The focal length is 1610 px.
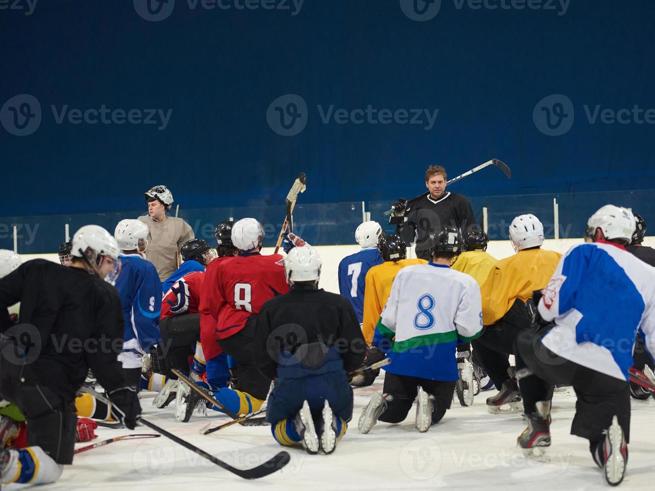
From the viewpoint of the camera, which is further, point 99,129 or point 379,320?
point 99,129

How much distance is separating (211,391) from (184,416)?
0.66 feet

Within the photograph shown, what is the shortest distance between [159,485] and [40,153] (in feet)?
79.5

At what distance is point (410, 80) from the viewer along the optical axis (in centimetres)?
2727

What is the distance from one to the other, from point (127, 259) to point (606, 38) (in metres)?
18.4

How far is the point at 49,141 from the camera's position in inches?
1158

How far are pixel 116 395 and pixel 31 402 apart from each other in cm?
30

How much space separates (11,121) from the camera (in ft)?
97.9

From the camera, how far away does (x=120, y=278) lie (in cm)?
833

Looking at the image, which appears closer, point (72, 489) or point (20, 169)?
point (72, 489)

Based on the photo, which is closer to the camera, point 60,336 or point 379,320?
point 60,336

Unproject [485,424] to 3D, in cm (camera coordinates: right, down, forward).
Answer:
(79, 89, 796)

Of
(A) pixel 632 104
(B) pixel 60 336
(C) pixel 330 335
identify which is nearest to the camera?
(B) pixel 60 336

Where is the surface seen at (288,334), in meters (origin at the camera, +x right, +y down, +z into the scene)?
(-0.17, 0.38, 6.79)

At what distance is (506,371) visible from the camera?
29.1ft

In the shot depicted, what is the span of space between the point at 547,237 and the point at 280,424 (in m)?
12.9

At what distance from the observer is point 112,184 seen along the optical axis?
94.7 ft

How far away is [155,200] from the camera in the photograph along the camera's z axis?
458 inches

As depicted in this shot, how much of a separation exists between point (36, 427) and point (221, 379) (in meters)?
3.43

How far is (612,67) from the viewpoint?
25665 mm

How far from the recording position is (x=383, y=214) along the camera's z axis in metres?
20.4

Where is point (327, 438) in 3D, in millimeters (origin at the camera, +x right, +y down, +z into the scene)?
(0, 802, 6668)

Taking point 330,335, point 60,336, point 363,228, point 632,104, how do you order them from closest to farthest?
point 60,336 → point 330,335 → point 363,228 → point 632,104
